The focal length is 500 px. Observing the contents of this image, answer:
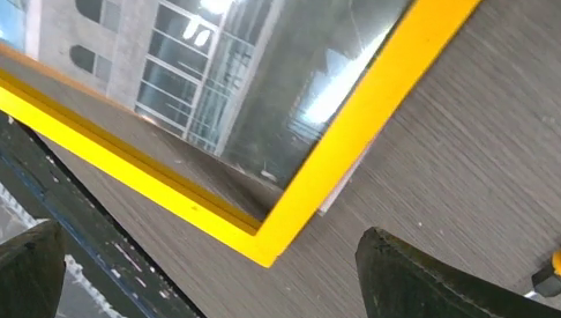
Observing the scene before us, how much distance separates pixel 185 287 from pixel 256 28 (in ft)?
0.844

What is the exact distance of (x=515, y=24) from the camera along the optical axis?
0.733ft

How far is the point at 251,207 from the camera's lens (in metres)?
0.325

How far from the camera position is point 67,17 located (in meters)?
0.299

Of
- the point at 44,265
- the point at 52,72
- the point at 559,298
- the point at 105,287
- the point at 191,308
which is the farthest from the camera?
the point at 105,287

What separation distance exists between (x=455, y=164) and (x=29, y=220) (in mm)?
445

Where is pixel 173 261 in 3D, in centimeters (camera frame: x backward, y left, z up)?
(-42.3, 9.3, -8.9)

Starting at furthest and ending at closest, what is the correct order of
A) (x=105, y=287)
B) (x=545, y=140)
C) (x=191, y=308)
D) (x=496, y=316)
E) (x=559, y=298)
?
(x=105, y=287) → (x=191, y=308) → (x=559, y=298) → (x=545, y=140) → (x=496, y=316)

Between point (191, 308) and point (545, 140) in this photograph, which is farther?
point (191, 308)

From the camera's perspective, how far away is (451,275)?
0.105 metres

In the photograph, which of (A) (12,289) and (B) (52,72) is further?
(B) (52,72)

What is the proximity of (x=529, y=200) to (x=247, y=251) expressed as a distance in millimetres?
155

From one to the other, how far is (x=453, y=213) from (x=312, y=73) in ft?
0.347

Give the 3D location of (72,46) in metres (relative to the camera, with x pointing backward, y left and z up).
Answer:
(-0.309, 0.134, 0.072)

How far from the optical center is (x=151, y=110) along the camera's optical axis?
318 millimetres

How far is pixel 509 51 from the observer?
0.229 meters

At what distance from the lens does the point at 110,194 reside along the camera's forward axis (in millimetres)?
422

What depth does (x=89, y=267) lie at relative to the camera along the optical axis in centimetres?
49.3

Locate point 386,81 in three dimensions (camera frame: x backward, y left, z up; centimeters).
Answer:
(-22.2, -4.4, 3.3)

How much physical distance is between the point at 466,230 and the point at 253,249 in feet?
0.396

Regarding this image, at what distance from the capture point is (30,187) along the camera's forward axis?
0.482m

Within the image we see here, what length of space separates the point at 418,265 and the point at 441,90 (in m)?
0.157

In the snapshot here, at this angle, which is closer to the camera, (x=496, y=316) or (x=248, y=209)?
(x=496, y=316)
